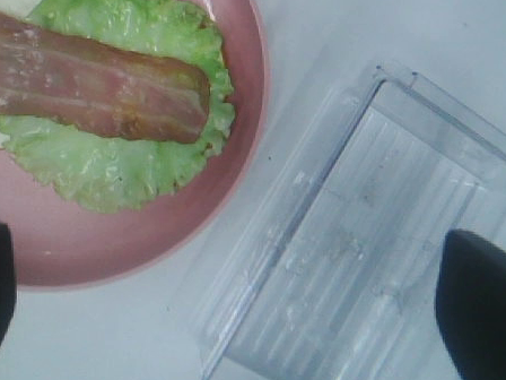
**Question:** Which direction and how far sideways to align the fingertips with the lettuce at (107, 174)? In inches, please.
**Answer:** From here, 2.3 inches left.

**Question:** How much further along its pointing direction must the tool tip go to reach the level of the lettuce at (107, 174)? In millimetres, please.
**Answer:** Roughly 152 millimetres.

